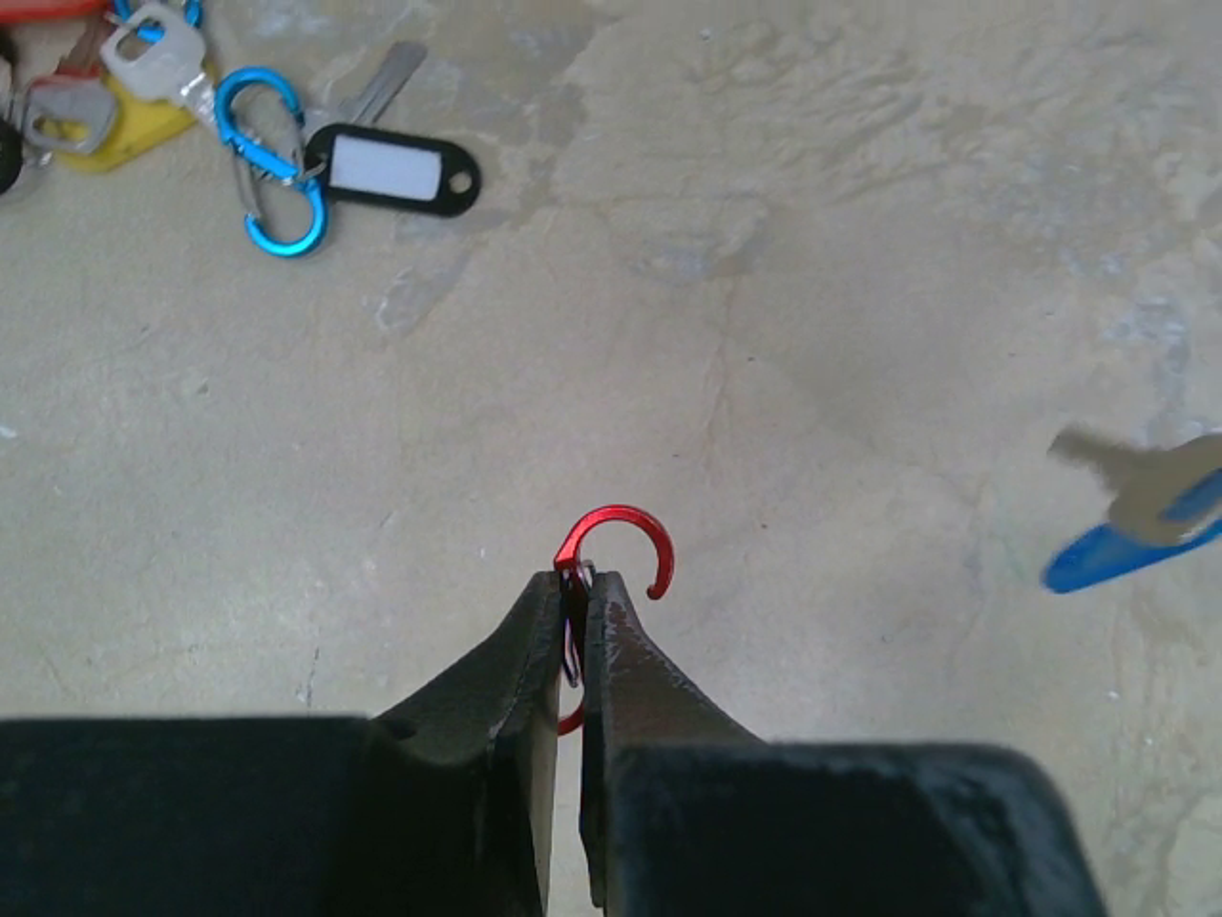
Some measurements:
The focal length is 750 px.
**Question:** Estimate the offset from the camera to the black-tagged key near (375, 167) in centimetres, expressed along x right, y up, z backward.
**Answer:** (-7.0, 8.5, -21.0)

